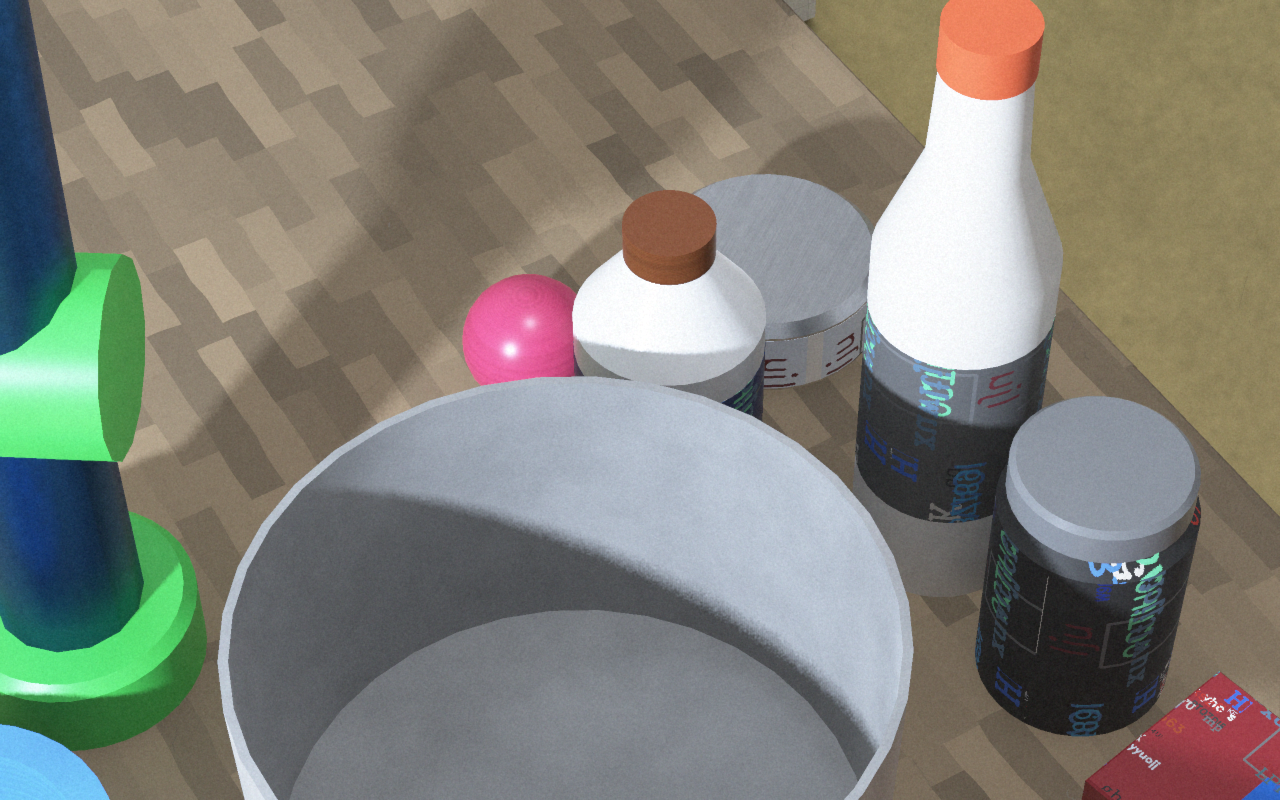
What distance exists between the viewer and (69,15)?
1.180 metres

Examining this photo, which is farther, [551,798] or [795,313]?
[795,313]

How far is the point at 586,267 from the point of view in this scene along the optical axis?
108.0cm

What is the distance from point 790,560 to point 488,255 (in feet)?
0.776

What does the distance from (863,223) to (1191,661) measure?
205mm

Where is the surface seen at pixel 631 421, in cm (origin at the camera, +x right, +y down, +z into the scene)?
(-0.3, 0.7, 89.4)

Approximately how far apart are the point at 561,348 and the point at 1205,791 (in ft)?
0.942

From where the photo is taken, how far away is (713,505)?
90.9 centimetres

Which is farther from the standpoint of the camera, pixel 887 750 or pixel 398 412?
pixel 398 412

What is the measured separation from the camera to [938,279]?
0.866 metres

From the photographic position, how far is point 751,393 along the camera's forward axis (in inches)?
36.82

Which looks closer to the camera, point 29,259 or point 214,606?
point 29,259

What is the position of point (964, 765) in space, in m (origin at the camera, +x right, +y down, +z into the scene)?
(0.106, 0.119, 0.926)

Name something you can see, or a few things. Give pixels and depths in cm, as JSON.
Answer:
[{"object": "bottle", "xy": [958, 305], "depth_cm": 86.8}]

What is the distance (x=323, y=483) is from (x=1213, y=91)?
1.595 m

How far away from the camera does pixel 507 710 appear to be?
0.937 meters

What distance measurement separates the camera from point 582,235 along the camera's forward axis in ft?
3.580

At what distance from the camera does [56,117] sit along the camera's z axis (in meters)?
1.138
